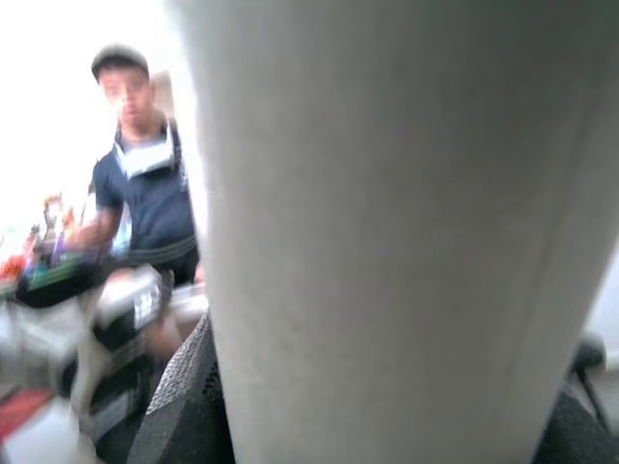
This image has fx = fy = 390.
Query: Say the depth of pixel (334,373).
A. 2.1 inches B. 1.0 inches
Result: A
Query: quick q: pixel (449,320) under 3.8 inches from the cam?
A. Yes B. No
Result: A
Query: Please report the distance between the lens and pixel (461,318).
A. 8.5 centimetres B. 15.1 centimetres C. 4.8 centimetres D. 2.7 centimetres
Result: C
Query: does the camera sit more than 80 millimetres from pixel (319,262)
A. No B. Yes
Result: A
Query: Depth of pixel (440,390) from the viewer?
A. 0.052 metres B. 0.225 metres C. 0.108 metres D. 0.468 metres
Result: A
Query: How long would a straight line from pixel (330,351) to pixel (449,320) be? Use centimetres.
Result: 1.5 centimetres
